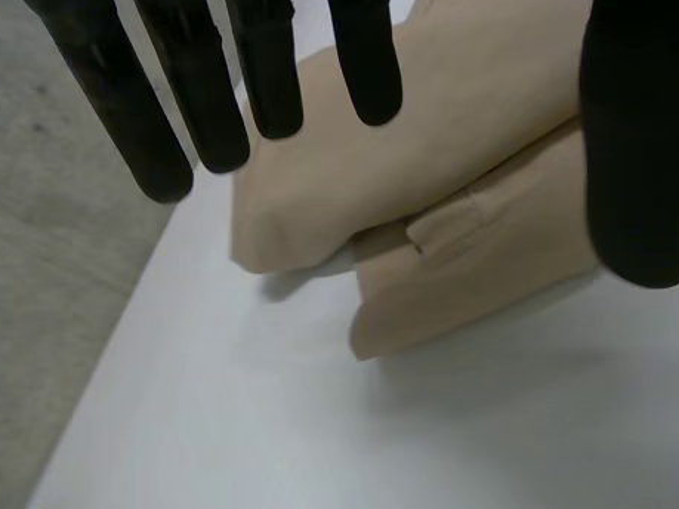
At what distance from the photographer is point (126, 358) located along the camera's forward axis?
49.8cm

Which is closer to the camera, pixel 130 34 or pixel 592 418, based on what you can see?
pixel 592 418

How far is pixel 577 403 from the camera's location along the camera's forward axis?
163 millimetres

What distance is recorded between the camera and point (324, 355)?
267 mm

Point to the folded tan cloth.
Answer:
(446, 182)

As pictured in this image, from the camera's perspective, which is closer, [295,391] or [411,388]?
[411,388]

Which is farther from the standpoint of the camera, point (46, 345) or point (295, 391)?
point (46, 345)

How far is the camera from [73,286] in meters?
0.566

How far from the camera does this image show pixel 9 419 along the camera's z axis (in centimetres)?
51.5

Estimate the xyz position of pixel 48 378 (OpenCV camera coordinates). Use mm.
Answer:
(-268, 114, 539)

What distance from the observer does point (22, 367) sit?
528 mm

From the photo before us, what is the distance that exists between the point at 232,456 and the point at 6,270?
36.3 centimetres

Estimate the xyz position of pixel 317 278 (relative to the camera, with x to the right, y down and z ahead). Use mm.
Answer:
(-12, 13, 309)

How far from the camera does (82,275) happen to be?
572 mm

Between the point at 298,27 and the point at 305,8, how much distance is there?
0.029 metres

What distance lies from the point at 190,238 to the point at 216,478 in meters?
0.285

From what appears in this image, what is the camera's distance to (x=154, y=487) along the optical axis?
0.331m

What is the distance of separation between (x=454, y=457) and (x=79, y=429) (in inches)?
16.77
